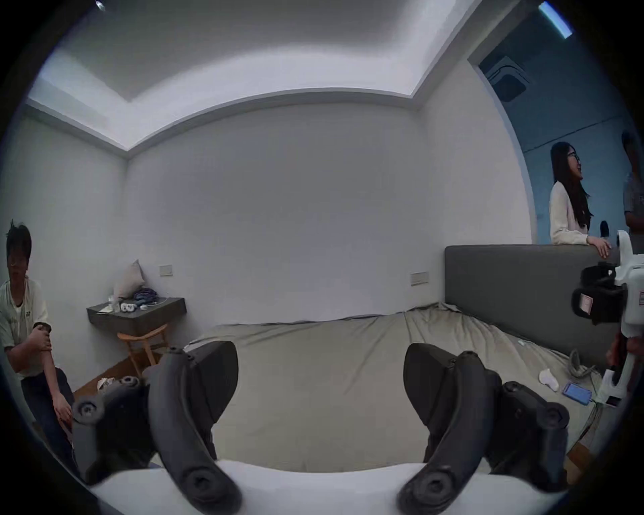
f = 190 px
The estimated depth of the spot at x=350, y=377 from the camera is 71.5 centimetres.
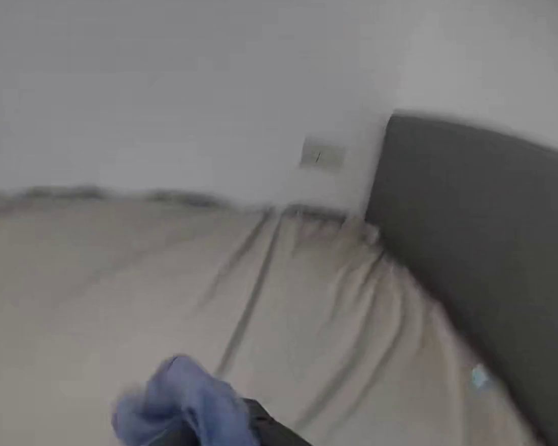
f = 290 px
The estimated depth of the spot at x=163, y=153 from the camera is 107.3 centimetres.
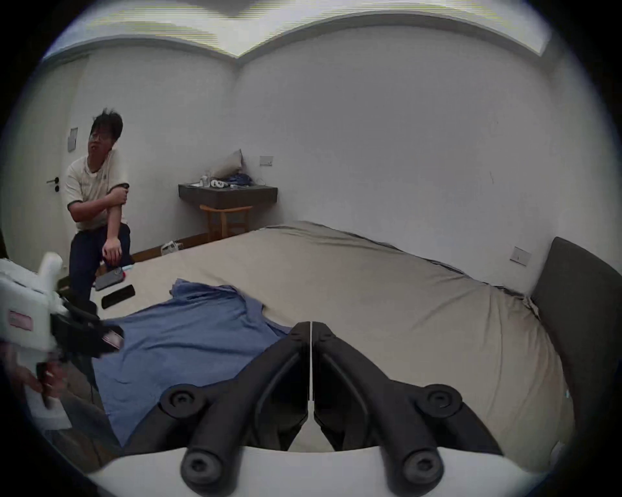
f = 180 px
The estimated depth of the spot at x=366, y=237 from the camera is 129.0 centimetres.
